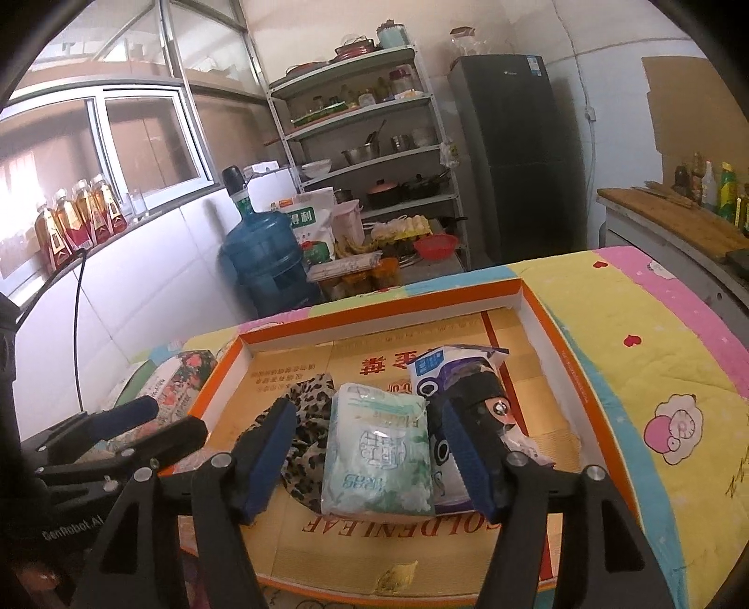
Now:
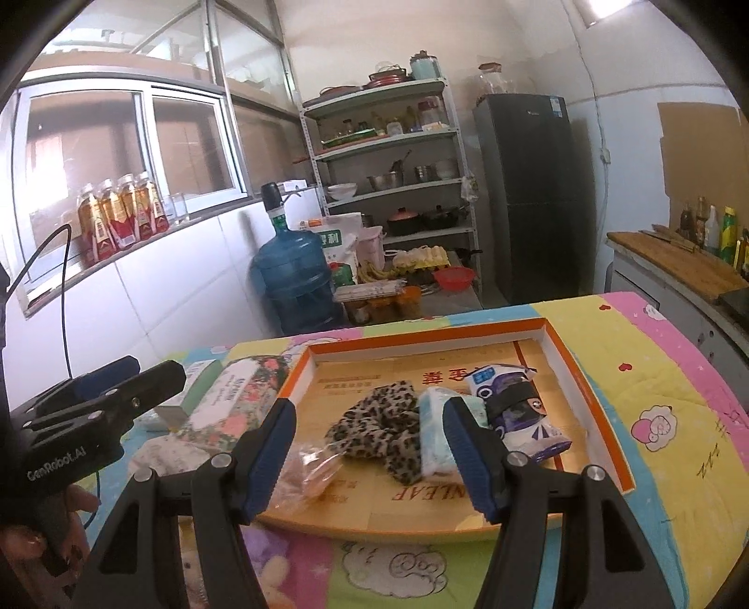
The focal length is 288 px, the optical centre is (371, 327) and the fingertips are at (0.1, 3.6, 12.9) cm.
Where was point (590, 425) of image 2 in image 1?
[584, 428]
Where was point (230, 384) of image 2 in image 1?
[152, 387]
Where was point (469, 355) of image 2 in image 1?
[424, 333]
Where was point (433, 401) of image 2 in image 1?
[341, 406]
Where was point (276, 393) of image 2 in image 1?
[198, 393]
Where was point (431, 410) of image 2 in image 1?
[337, 419]
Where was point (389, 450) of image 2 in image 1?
[293, 469]
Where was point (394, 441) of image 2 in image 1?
[298, 458]
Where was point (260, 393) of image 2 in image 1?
[177, 396]
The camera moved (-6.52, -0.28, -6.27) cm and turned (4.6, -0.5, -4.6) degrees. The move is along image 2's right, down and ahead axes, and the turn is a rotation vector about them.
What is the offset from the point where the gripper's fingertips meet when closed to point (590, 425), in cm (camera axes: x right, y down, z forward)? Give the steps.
Same point in image 1: (584, 428)
Lens distortion: too large to triangulate
Estimated depth ≈ 17.8 cm
Right of the camera ≈ 18.3 cm
Down from the camera ≈ 8.1 cm
From the fingertips = (right, down, depth) − fingertips = (18.3, 8.1, 17.8) − (0.1, 3.6, 12.9) = (18.2, 4.5, 4.9) cm
Would closing now pinch that exact spot? no
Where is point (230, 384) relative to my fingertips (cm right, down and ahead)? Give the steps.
Same point in image 1: (152, 387)
Lens distortion: too large to triangulate
Estimated depth ≈ 27.4 cm
Right of the camera ≈ -14.9 cm
Down from the camera ≈ 6.0 cm
From the fingertips = (right, down, depth) − fingertips = (-14.9, 6.0, 27.4) − (0.1, 3.6, 12.9) = (-15.0, 2.4, 14.5) cm
Would closing now pinch that exact spot? no
